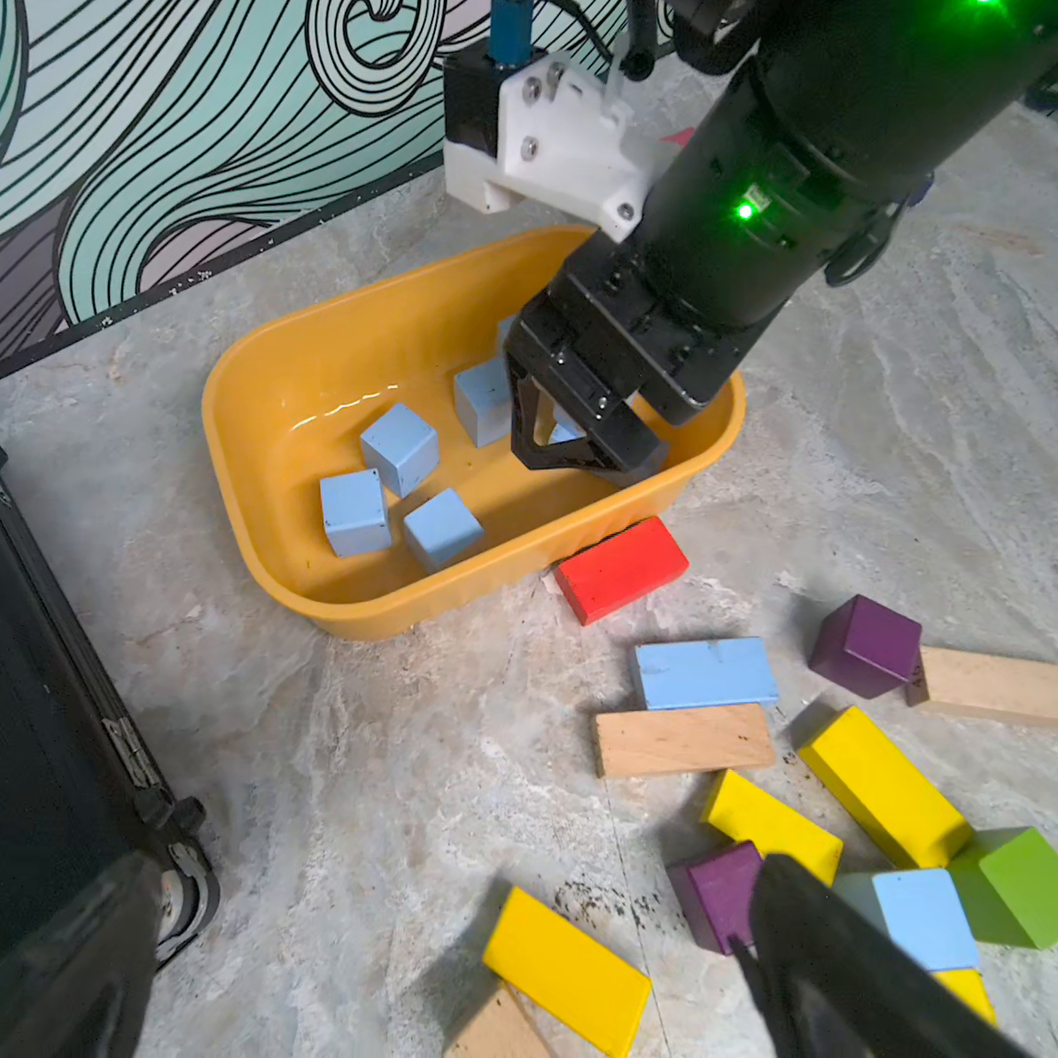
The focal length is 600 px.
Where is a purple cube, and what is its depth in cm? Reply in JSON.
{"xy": [867, 639], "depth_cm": 26.5}
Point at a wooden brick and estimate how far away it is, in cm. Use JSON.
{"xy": [696, 738], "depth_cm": 26.4}
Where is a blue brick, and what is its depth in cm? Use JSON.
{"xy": [696, 672], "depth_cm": 27.6}
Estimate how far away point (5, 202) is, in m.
0.362
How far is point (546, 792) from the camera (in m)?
0.270
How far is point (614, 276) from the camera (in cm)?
20.3
